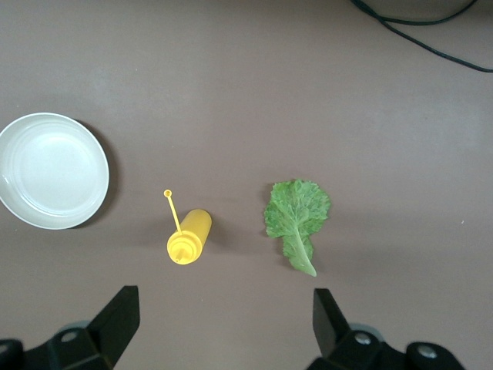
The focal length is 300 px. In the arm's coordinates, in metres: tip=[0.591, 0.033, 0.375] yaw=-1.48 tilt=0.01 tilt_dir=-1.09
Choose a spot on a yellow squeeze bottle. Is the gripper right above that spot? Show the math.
Yellow squeeze bottle: at (187, 240)
Going straight down, the gripper lands at: (238, 196)
Gap right in the picture ≈ -0.066 m
Gap up in the picture ≈ -0.037 m
Picture right, in the arm's axes = (cos(yaw), sin(yaw)) = (cos(-1.48), sin(-1.48)) = (0.091, -0.996)
Picture up, in the arm's axes = (-sin(yaw), cos(yaw)) = (0.996, 0.091)
Move = gap right × picture right + gap up × picture up = -0.066 × (0.091, -0.996) + (-0.037) × (0.996, 0.091) = (-0.043, 0.062) m
New position = tip + move = (0.591, 0.033) + (-0.043, 0.062) = (0.548, 0.095) m
Distance to move = √((-0.043)² + 0.062²) = 0.075 m
Lined up (within 0.02 m)? 0.075 ≥ 0.02, so no
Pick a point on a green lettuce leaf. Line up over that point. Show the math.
Green lettuce leaf: at (296, 210)
Going straight down, the gripper lands at: (238, 196)
Gap right in the picture ≈ 0.102 m
Gap up in the picture ≈ -0.023 m
Picture right, in the arm's axes = (cos(yaw), sin(yaw)) = (cos(-1.48), sin(-1.48)) = (0.091, -0.996)
Picture up, in the arm's axes = (-sin(yaw), cos(yaw)) = (0.996, 0.091)
Move = gap right × picture right + gap up × picture up = 0.102 × (0.091, -0.996) + (-0.023) × (0.996, 0.091) = (-0.014, -0.104) m
New position = tip + move = (0.591, 0.033) + (-0.014, -0.104) = (0.577, -0.071) m
Distance to move = √((-0.014)² + (-0.104)²) = 0.105 m
Already lined up (within 0.02 m)? 0.105 ≥ 0.02, so no
